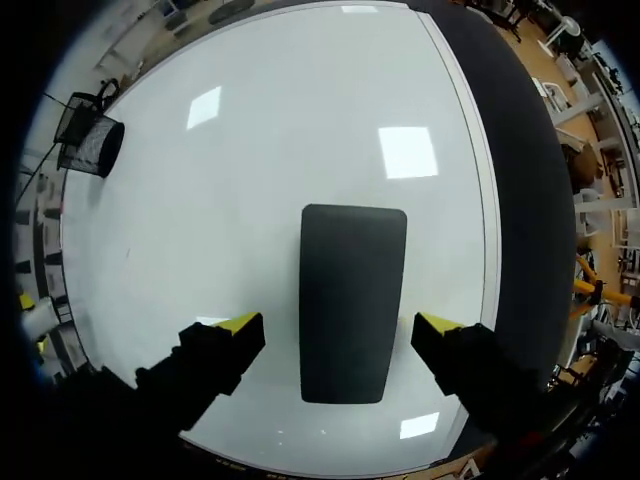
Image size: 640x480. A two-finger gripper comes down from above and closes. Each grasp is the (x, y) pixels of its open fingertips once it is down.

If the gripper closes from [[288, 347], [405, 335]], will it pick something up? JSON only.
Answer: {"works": true}

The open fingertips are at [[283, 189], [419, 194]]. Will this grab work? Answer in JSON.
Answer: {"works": false, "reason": "slips"}

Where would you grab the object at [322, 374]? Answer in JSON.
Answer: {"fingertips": [[291, 302], [404, 308]]}

